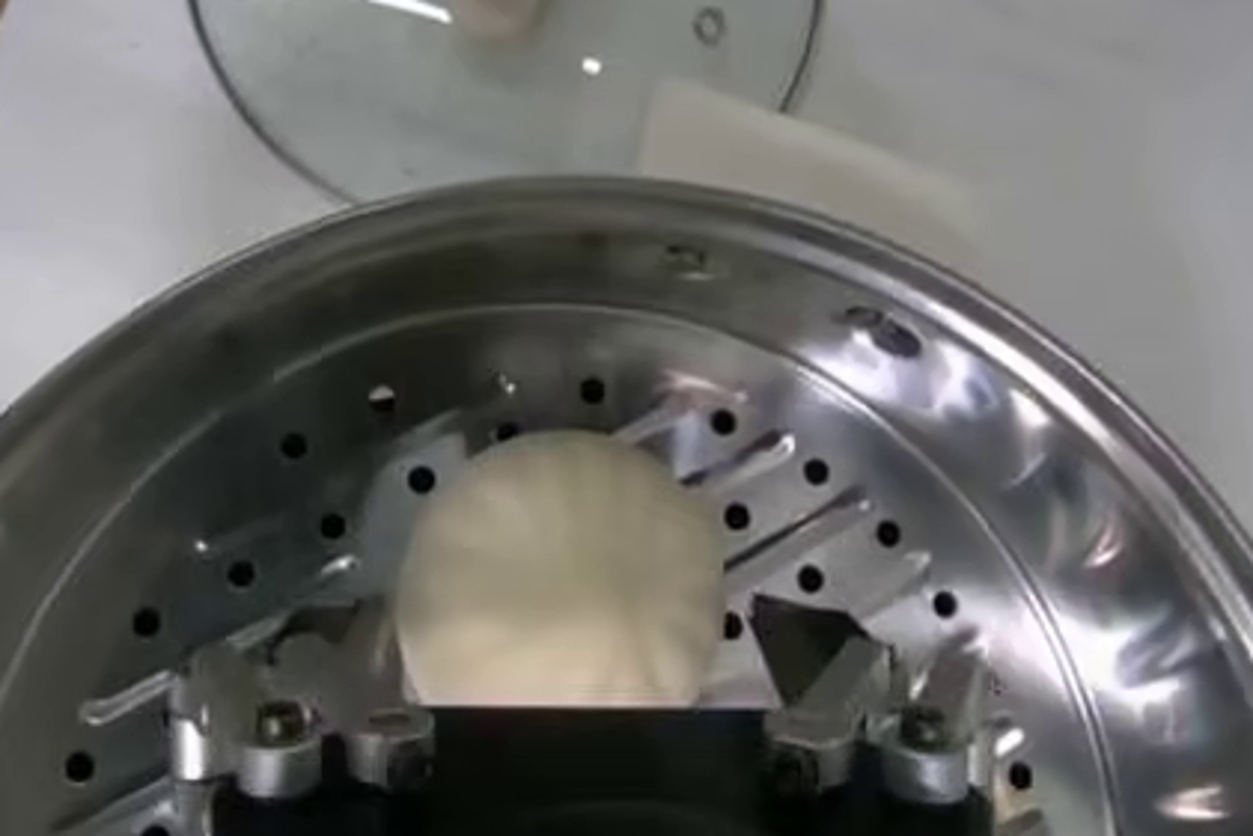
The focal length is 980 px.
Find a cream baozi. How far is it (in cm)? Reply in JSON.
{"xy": [558, 578], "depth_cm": 20.3}
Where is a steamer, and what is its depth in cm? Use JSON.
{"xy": [1108, 611], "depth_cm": 21.3}
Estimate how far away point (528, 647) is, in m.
0.200
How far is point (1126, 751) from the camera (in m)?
0.220
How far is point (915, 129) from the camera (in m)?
0.444
